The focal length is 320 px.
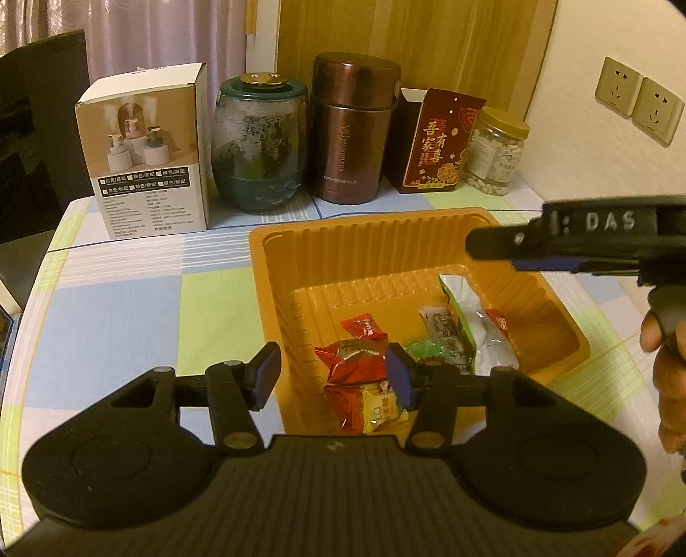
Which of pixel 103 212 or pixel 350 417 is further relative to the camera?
pixel 103 212

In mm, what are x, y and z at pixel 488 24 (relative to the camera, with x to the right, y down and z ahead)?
(253, -405, 362)

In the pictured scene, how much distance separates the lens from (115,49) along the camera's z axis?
741mm

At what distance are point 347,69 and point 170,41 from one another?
38.99 inches

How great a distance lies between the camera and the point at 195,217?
34.2 centimetres

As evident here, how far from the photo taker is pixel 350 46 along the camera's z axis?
1.186 ft

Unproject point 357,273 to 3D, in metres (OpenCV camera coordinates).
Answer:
(0.023, 0.003, 0.330)

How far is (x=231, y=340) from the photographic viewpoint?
266 millimetres

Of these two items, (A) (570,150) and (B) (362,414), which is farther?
(A) (570,150)

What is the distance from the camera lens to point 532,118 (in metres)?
0.508

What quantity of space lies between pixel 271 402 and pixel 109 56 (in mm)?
1279

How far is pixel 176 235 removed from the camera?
0.350m

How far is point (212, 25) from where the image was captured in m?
0.812

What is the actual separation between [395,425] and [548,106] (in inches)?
24.54

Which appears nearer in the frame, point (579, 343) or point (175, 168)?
point (579, 343)

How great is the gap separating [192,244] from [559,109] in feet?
2.158

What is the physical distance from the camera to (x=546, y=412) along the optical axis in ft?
0.197

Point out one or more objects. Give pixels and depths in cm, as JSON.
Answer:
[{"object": "bench", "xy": [129, 309], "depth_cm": 26.9}, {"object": "tray among red packets", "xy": [304, 314], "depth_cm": 29.8}]
